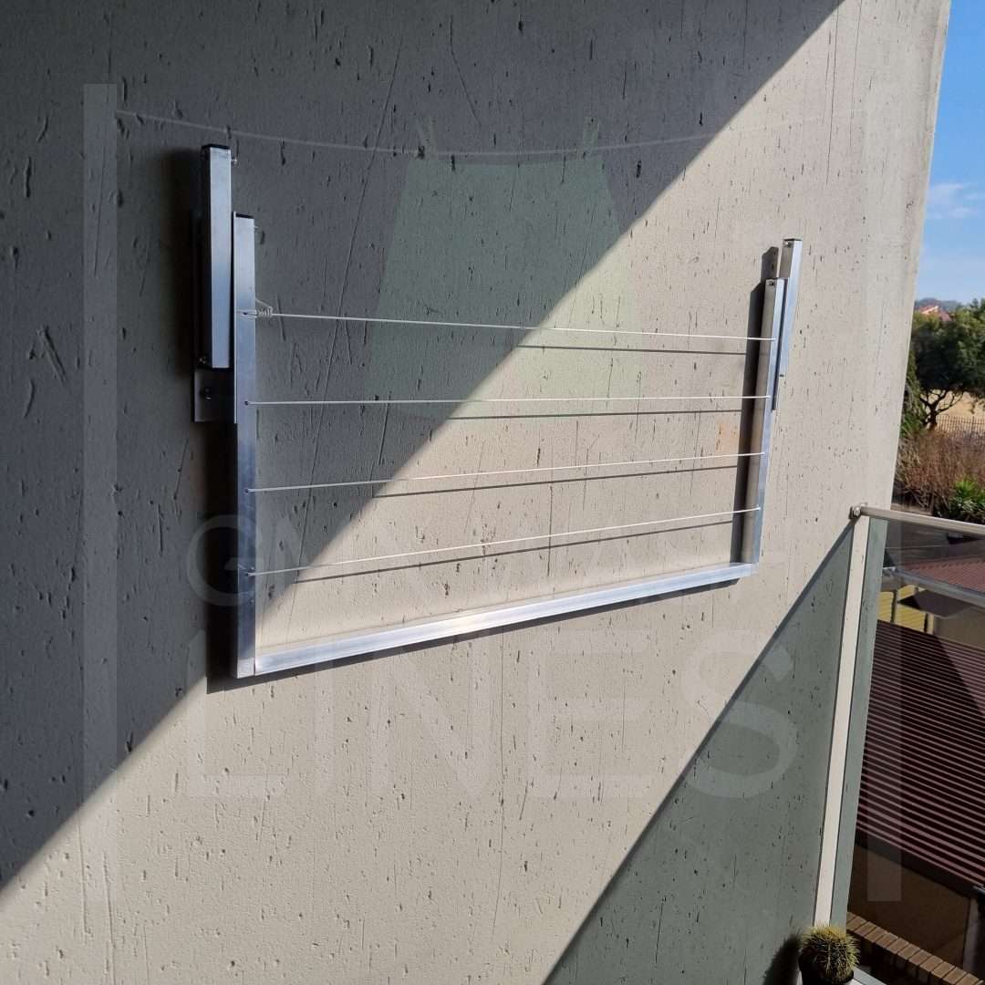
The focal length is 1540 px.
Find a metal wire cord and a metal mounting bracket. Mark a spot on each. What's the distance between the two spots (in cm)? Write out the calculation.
Metal wire cord: at (499, 326), depth ≈ 292.8 cm
Metal mounting bracket: at (213, 287), depth ≈ 251.4 cm
Gap across the image ≈ 46.5 cm
Depth gap = 292.8 - 251.4 = 41.4 cm
Total distance = √(gap across the image² + depth gap²) = √(46.5² + 41.4²) = 62.3 cm
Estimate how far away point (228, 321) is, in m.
2.54
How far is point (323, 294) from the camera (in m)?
2.69
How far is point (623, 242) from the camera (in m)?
3.11
